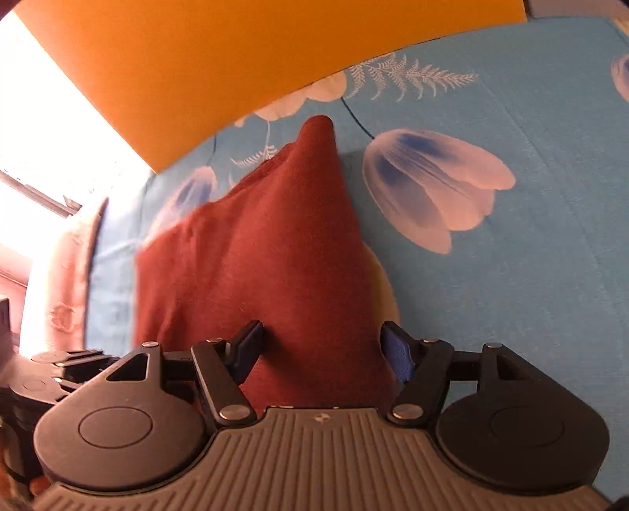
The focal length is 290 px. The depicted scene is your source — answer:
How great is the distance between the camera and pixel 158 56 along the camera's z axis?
0.259m

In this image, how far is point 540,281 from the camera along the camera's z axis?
0.532 ft

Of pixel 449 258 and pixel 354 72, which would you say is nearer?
pixel 449 258

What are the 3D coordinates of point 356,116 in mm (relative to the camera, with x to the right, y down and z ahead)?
(40, -140, 276)

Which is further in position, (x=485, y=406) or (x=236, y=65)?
(x=236, y=65)

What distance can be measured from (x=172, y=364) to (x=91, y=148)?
69.7 centimetres

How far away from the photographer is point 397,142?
0.247 metres

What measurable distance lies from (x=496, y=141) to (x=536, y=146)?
0.040 metres

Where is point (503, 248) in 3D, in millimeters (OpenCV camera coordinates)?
(135, -3, 182)

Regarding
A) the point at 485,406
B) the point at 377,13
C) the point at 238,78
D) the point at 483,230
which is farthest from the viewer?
the point at 238,78

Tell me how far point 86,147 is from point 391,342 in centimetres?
73.9

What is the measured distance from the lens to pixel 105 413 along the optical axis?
0.045m

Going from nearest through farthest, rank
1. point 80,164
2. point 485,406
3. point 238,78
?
1. point 485,406
2. point 238,78
3. point 80,164

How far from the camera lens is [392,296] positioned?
0.203 meters

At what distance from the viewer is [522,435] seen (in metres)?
0.040

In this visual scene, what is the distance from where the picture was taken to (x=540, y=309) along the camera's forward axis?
15.6 centimetres

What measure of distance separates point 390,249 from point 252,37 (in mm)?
280

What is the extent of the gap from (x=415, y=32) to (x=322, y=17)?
0.112 meters

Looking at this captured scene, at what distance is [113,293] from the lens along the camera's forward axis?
0.367 m

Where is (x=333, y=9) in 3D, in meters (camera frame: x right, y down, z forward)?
(0.018, -0.271, 0.241)

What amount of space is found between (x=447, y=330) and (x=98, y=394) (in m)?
0.191

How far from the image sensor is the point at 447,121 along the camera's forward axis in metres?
0.236

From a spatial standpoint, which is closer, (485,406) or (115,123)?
(485,406)
